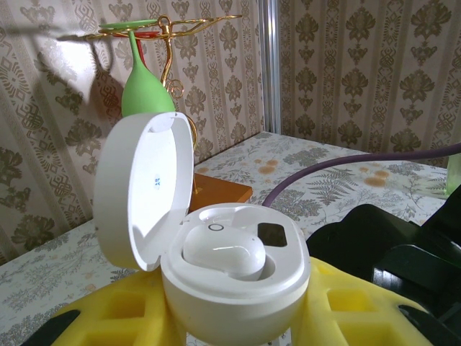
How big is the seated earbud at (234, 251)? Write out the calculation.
Actual span ≈ 2.3 cm
Opposite edges: (187, 236), (264, 261)
Apparent span = √((264 − 187)² + (261 − 236)²) = 81 px
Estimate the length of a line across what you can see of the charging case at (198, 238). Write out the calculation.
Actual span ≈ 6.1 cm
Opposite edges: (104, 147), (289, 326)
Apparent span = √((289 − 104)² + (326 − 147)²) = 257 px
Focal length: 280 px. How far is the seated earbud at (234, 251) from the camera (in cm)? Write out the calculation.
Distance = focal length × actual span / apparent span = 280 × 2.3 / 81 = 8.0 cm
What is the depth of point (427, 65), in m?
0.60
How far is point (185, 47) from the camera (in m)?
0.65
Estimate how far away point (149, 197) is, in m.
0.09
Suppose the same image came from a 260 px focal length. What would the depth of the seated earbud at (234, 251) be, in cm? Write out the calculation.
Distance = focal length × actual span / apparent span = 260 × 2.3 / 81 = 7.4 cm
